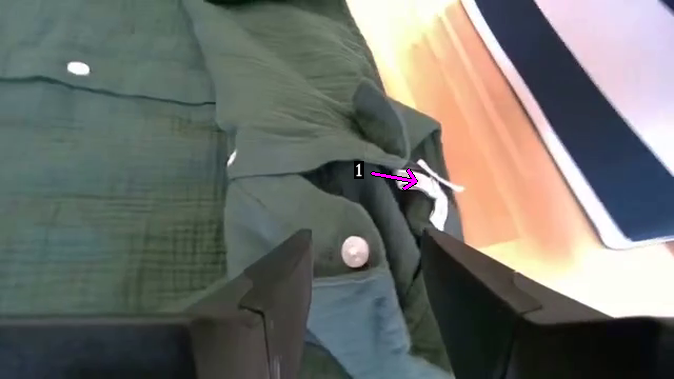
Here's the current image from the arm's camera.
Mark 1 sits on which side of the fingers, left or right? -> right
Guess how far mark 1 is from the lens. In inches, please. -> 8.0 inches
